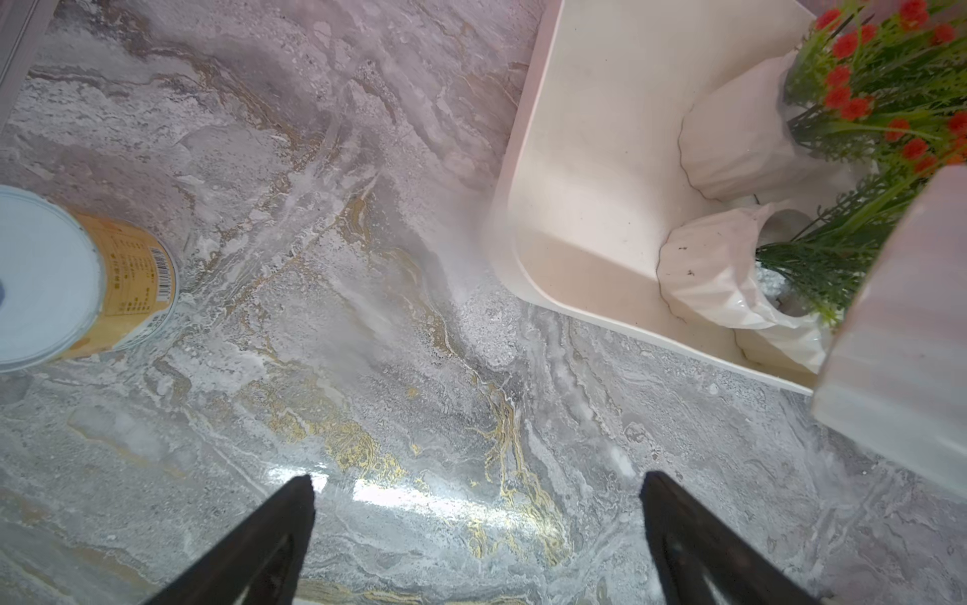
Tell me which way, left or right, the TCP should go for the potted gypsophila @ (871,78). right
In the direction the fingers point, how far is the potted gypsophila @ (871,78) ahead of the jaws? 141 mm
